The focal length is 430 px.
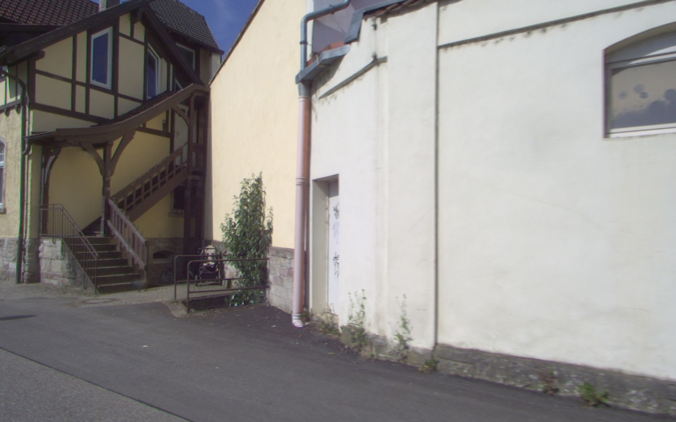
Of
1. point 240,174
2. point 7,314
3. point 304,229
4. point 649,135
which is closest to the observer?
point 649,135

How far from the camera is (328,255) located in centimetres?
669

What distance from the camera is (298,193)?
662cm

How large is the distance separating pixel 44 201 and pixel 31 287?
7.66 ft

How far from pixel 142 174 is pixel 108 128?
2.49 metres

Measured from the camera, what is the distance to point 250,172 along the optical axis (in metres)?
9.97

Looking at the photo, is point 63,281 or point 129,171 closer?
point 63,281

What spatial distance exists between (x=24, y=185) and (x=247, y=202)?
672 cm

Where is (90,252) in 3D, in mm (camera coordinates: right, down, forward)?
(-6197, 1011, 10872)

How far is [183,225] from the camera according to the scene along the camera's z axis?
50.5ft

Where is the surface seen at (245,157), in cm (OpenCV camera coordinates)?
(-224, -124, 1043)

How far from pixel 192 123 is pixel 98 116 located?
8.77ft

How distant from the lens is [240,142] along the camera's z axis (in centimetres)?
1094

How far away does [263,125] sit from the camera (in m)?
9.13

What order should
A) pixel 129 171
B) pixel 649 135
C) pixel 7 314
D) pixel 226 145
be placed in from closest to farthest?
pixel 649 135 → pixel 7 314 → pixel 226 145 → pixel 129 171

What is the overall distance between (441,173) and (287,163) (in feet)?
12.6

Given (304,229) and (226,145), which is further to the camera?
(226,145)

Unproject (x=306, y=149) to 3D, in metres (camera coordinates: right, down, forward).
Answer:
(-0.48, -0.92, 6.67)

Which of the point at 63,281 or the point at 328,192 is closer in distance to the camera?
the point at 328,192

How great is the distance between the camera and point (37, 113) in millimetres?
11745

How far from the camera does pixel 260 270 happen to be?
8.03 metres

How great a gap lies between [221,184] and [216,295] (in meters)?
4.40

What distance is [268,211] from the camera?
28.5ft
